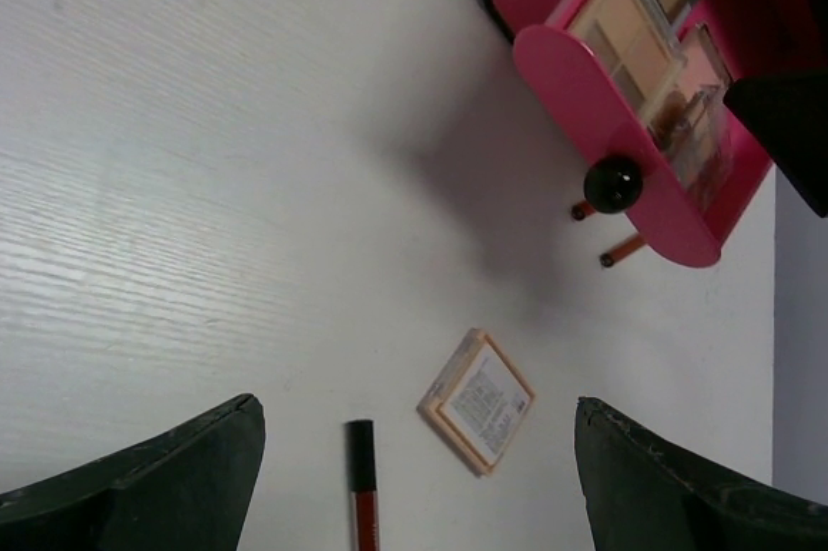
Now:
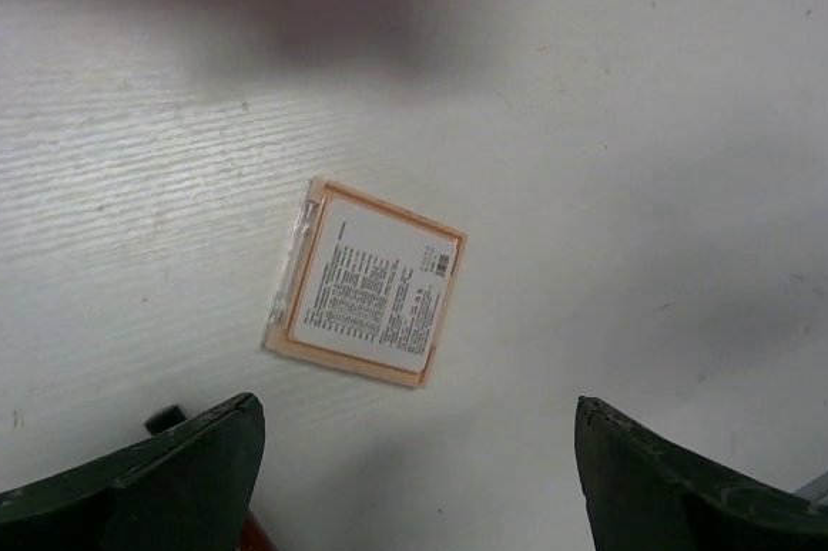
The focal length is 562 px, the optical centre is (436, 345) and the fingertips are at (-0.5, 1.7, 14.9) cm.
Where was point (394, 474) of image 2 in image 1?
[453, 528]
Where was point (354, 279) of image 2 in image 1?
[481, 392]
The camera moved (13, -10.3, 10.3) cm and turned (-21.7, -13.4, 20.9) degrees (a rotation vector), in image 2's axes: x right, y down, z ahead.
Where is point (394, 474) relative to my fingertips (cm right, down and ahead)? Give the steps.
In image 1: (453, 528)
Lens distortion: small
Corrected for the turn = (453, 528) rotated by (21.7, 13.4, -20.9) degrees = (609, 274)
Parallax in x = 609 - 394 = 215 px
Pixels from centre = 609 - 436 = 173 px
Depth = (focal length * move right - pixels from centre * move ahead) / parallax = (562 * 13 - 173 * 10.3) / 215 = (7306 - 1781.9) / 215 = 5524.1 / 215 = 25.7 cm
Right of the camera = (x - centre x) * depth / focal length = (394 - 436) * 25.7 / 562 = -1.9 cm
Down from the camera = (y - centre y) * depth / focal length = (474 - 345) * 25.7 / 562 = 5.9 cm
From the fingertips = (right, down, depth) - fingertips = (-1.9, 5.9, 25.7) - (-0.5, 1.7, 14.9) = (-1.4, 4.2, 10.8) cm
If I closed now, would that point be between the fingertips? no
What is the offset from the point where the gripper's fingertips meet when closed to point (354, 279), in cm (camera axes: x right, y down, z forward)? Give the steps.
In image 1: (481, 392)
Lens distortion: small
Corrected for the turn = (481, 392) rotated by (21.7, 13.4, -20.9) degrees = (597, 127)
Parallax in x = 597 - 354 = 243 px
Pixels from centre = 597 - 436 = 161 px
Depth = (focal length * move right - pixels from centre * move ahead) / parallax = (562 * 13 - 161 * 10.3) / 243 = (7306 - 1658.3) / 243 = 5647.7 / 243 = 23.2 cm
Right of the camera = (x - centre x) * depth / focal length = (354 - 436) * 23.2 / 562 = -3.4 cm
Down from the camera = (y - centre y) * depth / focal length = (279 - 345) * 23.2 / 562 = -2.7 cm
From the fingertips = (right, down, depth) - fingertips = (-3.4, -2.7, 23.2) - (-0.5, 1.7, 14.9) = (-2.9, -4.4, 8.3) cm
If I closed now, would that point be between the fingertips? no
